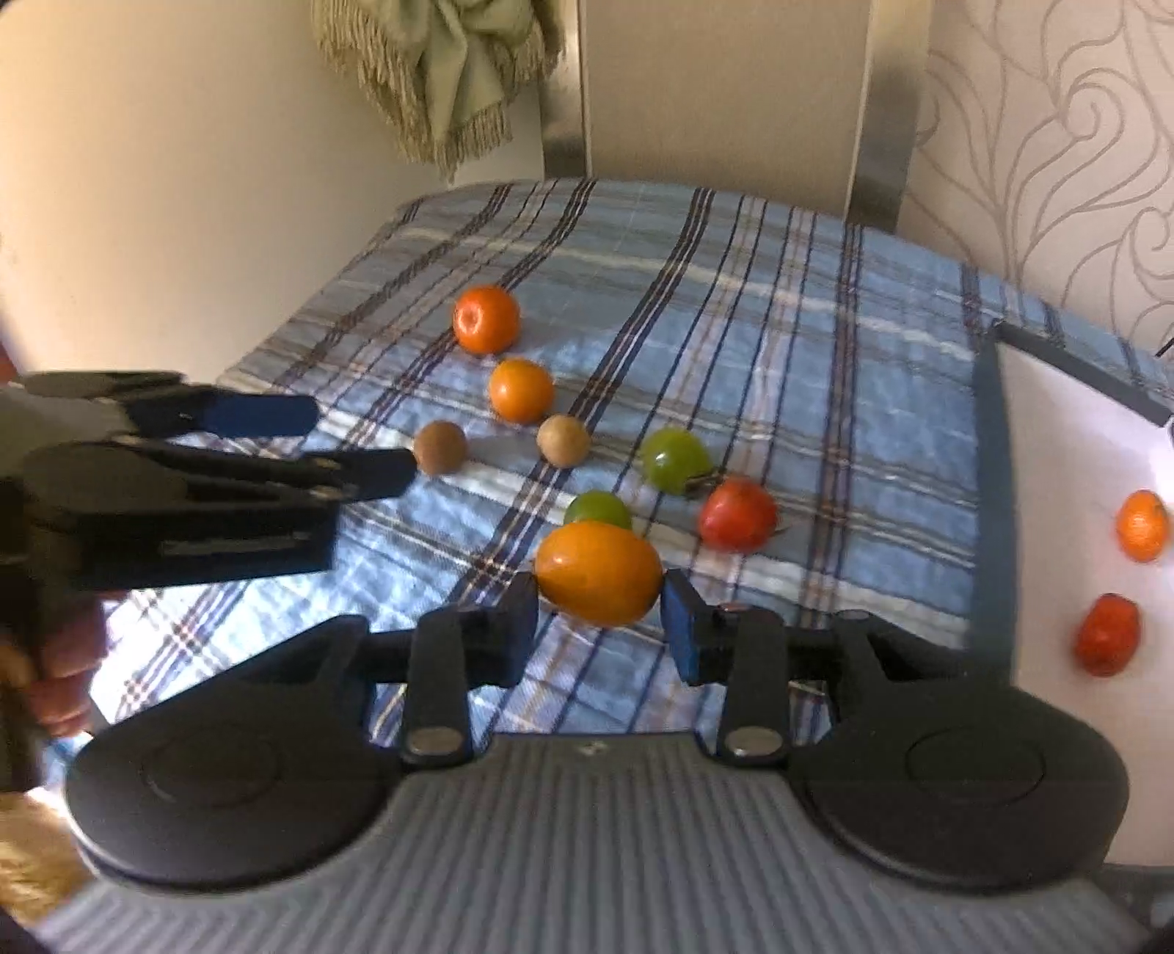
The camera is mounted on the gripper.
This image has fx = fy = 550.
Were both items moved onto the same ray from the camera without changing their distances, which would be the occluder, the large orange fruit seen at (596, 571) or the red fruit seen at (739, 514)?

The large orange fruit.

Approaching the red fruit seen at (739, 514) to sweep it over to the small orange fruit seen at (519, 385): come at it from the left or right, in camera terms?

Right.

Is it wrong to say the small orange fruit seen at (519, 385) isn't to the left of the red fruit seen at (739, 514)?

Yes.

